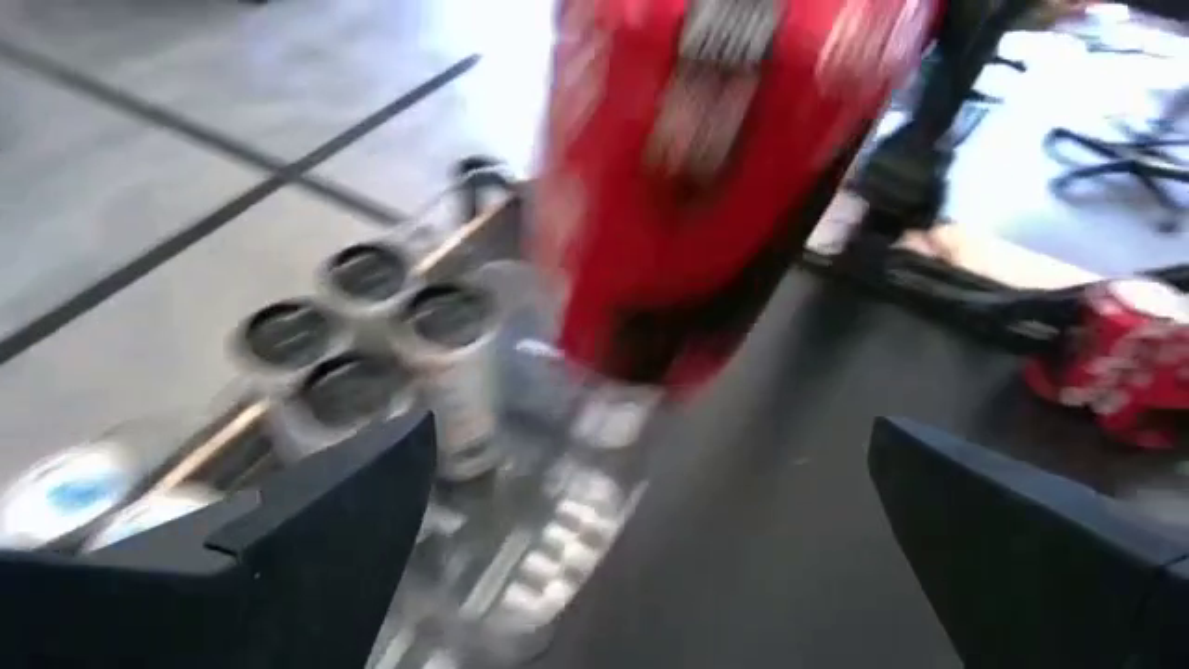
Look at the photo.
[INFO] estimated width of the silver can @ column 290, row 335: 5.8 centimeters
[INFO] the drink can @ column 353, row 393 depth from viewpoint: 32.8 centimeters
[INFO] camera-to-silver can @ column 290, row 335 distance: 34.8 centimeters
